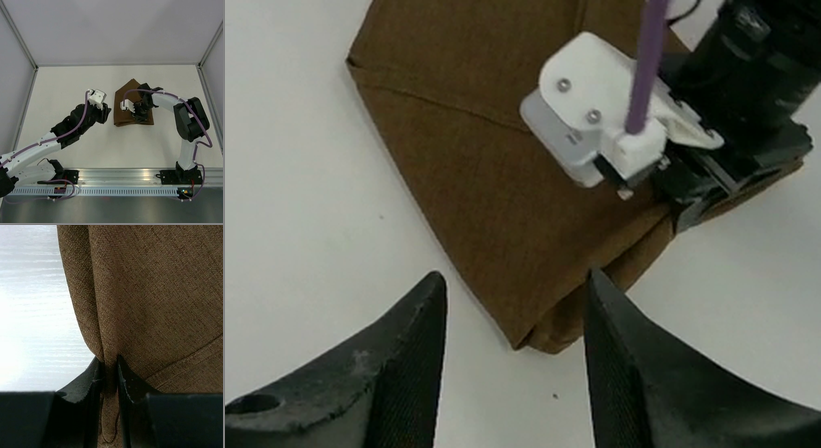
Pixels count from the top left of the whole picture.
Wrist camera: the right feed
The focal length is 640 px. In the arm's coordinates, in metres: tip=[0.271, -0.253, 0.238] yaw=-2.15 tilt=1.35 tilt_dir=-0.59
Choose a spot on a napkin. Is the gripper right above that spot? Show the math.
Napkin: at (492, 120)
Where the gripper would land: (495, 422)
Gap right in the picture ≈ -0.005 m
Gap up in the picture ≈ 0.192 m
Picture right, in the arm's axes = (cos(yaw), sin(yaw)) = (cos(-2.15), sin(-2.15)) = (-0.547, -0.837)
Picture up, in the arm's axes = (-sin(yaw), cos(yaw)) = (0.837, -0.547)
Move = gap right × picture right + gap up × picture up = -0.005 × (-0.547, -0.837) + 0.192 × (0.837, -0.547) = (0.163, -0.101) m
Target = tip + move = (0.271, -0.253) + (0.163, -0.101) = (0.434, -0.354) m
Length of the move = √(0.163² + (-0.101)²) = 0.192 m
Lined up (within 0.02 m)? 0.192 ≥ 0.02, so no
